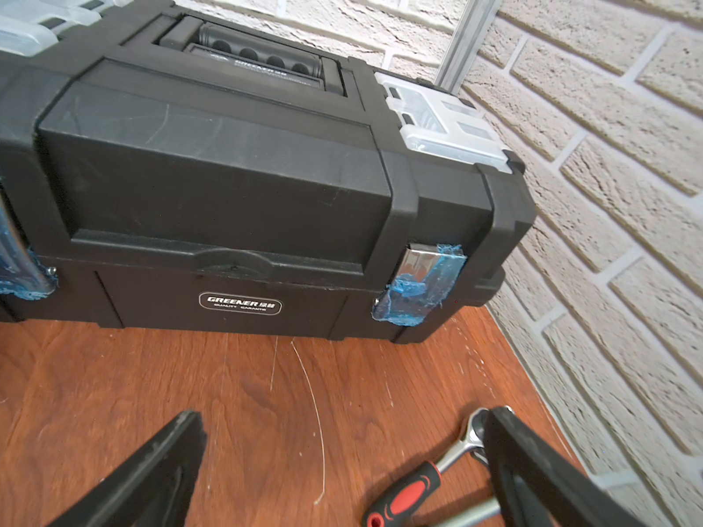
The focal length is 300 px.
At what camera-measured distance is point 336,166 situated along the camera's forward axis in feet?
0.56

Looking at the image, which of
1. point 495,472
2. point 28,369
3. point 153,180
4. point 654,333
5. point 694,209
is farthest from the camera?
point 654,333

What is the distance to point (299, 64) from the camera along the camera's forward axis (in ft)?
0.89

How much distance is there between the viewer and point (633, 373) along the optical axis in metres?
0.30

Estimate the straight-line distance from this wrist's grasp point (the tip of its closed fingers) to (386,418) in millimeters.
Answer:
180

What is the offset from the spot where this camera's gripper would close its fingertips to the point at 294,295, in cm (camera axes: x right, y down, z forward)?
(-4.2, -2.8, 12.2)

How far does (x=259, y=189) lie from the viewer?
159mm

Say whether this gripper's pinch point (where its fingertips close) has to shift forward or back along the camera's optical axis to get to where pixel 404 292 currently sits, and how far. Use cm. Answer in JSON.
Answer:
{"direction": "forward", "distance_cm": 11.8}

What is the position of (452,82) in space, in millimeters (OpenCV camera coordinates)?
(173, -288, 504)

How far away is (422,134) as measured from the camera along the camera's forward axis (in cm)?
20.9

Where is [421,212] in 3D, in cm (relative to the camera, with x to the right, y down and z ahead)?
(4.4, -3.0, 18.8)

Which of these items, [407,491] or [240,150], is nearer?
[240,150]

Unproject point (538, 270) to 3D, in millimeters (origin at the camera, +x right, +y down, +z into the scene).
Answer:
(245, 8, 389)

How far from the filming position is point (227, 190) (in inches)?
6.18

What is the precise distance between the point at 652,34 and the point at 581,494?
404 millimetres

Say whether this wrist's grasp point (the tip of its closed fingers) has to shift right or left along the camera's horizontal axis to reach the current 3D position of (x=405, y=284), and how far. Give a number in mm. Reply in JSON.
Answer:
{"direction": "right", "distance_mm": 38}

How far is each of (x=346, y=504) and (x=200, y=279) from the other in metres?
0.18

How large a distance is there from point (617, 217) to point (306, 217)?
33.2 centimetres

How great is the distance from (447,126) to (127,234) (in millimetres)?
230

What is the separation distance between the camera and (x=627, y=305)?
0.30 meters

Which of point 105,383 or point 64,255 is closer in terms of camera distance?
point 64,255

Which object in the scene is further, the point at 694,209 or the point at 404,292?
the point at 694,209

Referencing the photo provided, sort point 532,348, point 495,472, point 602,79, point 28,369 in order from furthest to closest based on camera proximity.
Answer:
point 532,348
point 602,79
point 28,369
point 495,472

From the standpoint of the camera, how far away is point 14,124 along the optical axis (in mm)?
122

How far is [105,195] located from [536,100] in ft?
1.53

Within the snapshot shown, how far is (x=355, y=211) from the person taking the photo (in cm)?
17.6

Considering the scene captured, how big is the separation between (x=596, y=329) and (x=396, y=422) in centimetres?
24.9
